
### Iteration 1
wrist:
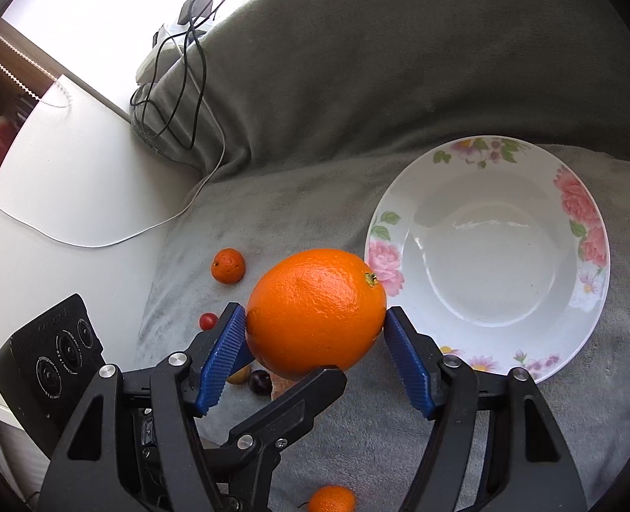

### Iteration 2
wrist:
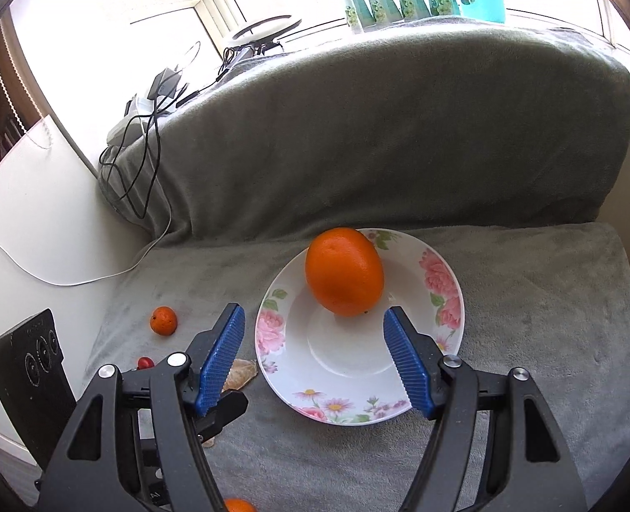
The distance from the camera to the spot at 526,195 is 20 cm.
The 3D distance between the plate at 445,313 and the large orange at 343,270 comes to 9 cm.
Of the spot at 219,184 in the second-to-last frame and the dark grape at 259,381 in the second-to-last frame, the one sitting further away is the spot at 219,184 in the second-to-last frame.
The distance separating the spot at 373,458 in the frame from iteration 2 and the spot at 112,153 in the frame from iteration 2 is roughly 61 cm.
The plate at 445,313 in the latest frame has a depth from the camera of 18 cm.
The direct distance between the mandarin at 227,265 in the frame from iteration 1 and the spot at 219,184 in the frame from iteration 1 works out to 18 cm.
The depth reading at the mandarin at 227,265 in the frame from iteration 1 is 27 cm.
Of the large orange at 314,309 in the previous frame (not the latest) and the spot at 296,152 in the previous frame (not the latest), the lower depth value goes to the large orange at 314,309 in the previous frame (not the latest).
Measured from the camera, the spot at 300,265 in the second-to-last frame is 11 cm away.
